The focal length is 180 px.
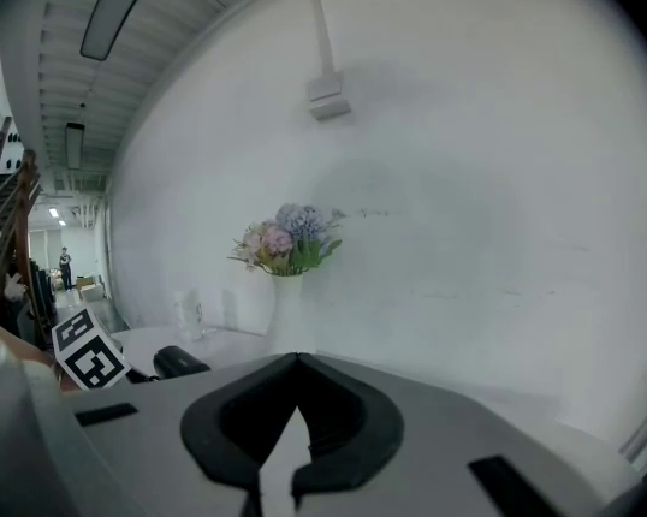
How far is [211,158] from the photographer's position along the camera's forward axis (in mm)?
518

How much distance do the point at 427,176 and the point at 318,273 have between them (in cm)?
28.7

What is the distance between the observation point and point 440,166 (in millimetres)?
286

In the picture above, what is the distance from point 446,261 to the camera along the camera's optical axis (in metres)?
0.295

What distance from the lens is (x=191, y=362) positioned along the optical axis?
230mm

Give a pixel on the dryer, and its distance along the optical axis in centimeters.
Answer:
[180,362], 22.2 centimeters

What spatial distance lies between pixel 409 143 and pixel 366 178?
4.23 inches

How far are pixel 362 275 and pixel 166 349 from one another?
41.0cm

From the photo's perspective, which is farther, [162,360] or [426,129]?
[426,129]

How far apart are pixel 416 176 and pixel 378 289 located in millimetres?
222

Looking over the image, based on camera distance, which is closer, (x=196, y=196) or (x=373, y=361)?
(x=373, y=361)

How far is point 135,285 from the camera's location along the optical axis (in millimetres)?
1058

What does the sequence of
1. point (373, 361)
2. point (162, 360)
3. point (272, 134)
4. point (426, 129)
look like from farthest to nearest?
point (272, 134) > point (373, 361) > point (426, 129) > point (162, 360)

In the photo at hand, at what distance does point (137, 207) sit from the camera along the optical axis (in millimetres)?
909

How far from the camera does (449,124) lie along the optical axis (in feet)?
0.878

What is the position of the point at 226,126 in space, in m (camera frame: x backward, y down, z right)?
(-0.480, -0.444, -0.307)

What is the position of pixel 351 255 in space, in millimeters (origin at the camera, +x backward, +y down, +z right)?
(-363, -6, 57)

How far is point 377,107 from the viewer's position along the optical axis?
31.4 centimetres
